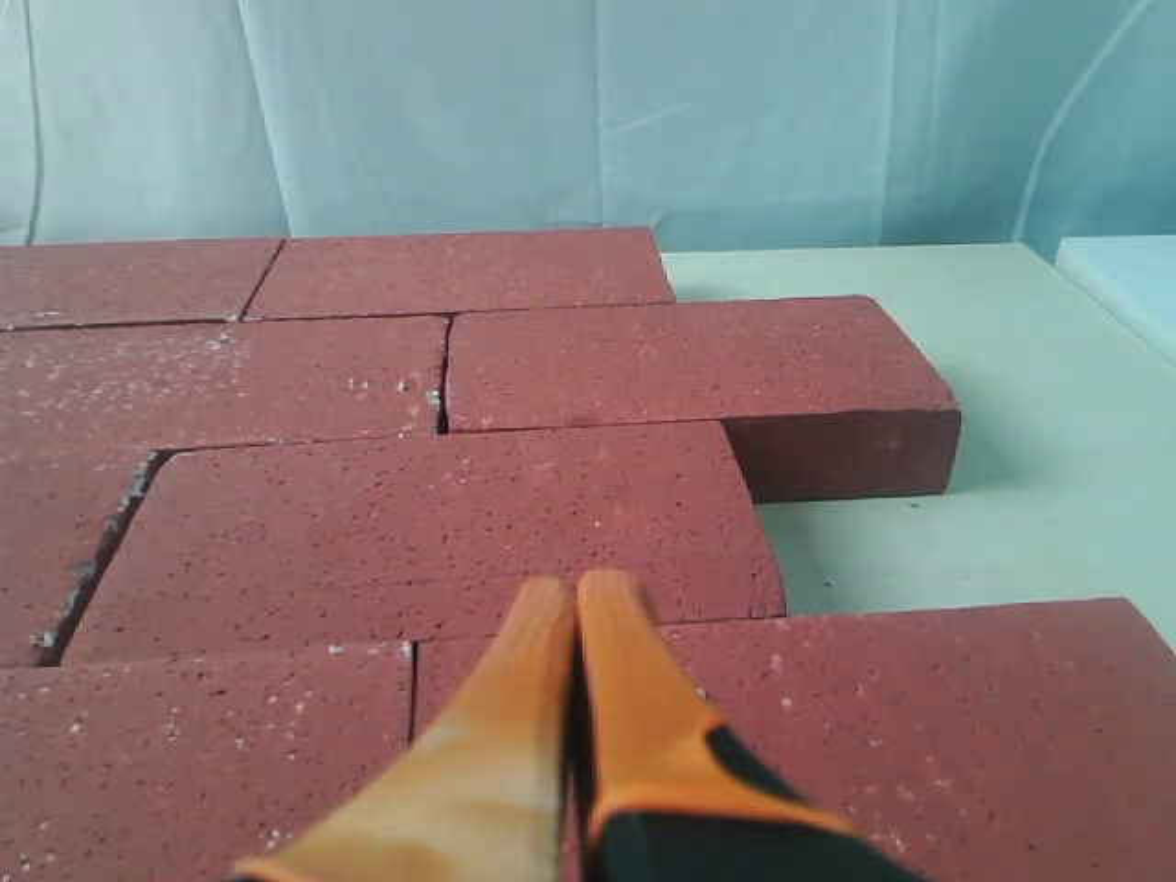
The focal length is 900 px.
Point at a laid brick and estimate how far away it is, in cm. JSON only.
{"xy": [410, 537], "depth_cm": 34.0}
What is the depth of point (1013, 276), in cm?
64.9
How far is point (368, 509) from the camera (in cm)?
35.4
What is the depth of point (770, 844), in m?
0.06
